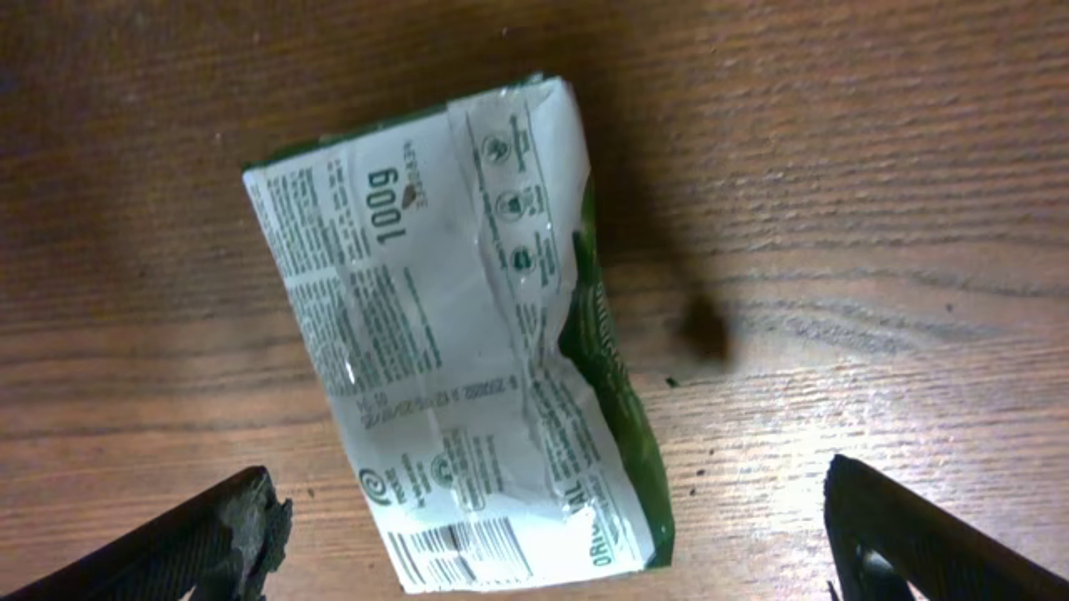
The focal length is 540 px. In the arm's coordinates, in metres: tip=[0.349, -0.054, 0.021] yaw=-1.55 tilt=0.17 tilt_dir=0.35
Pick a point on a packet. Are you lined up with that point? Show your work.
Packet: at (425, 214)
Where the gripper would land: (528, 497)
Offset right in the picture: about -0.015 m
Offset up in the picture: about 0.048 m
Picture right, in the arm's axes = (cos(yaw), sin(yaw)) = (cos(-1.55), sin(-1.55)) = (0.021, -1.000)
Picture up, in the arm's axes = (-sin(yaw), cos(yaw)) = (1.000, 0.021)
Move = offset right * picture right + offset up * picture up = -0.015 * (0.021, -1.000) + 0.048 * (1.000, 0.021) = (0.048, 0.016) m
Goal = tip + move = (0.349, -0.054) + (0.048, 0.016) = (0.397, -0.038) m
Length of the move = sqrt(0.048^2 + 0.016^2) = 0.051 m
Lined up (within 0.02 m)? 0.051 >= 0.02, so no
